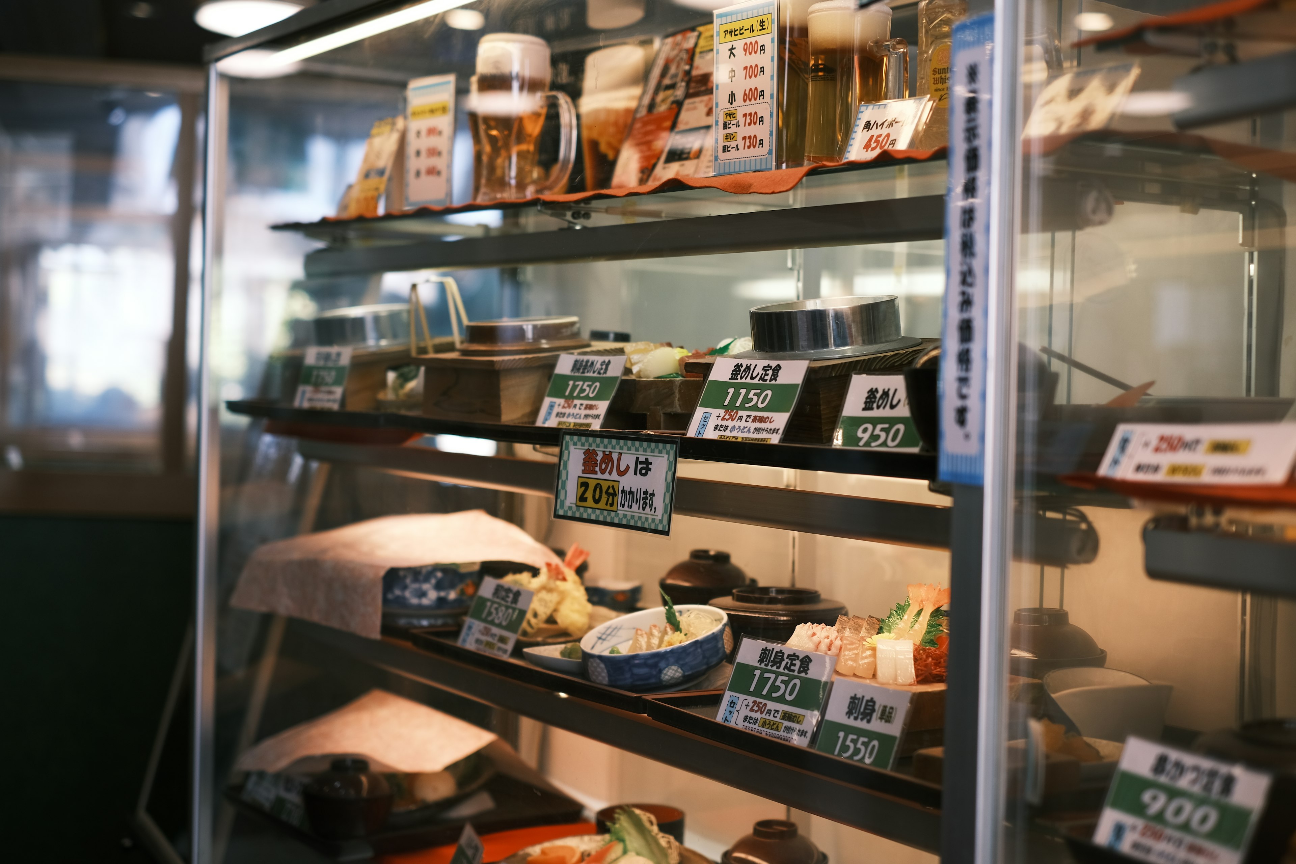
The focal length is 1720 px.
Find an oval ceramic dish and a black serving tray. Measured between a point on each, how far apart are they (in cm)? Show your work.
Oval ceramic dish: pixel (656, 659), depth: about 154.1 cm
Black serving tray: pixel (555, 678), depth: about 161.6 cm
Gap across the image: about 9.8 cm
Depth gap = 161.6 - 154.1 = 7.5 cm
Straight-line distance = sqrt(gap across the image^2 + depth gap^2) = sqrt(9.8^2 + 7.5^2) = 12.3 cm
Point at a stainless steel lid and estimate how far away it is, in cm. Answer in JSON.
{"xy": [827, 328], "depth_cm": 144.9}
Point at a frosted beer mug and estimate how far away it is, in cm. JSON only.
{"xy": [516, 119], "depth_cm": 182.2}
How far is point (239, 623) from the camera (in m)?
2.15
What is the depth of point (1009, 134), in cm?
123.6
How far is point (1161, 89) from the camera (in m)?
1.19
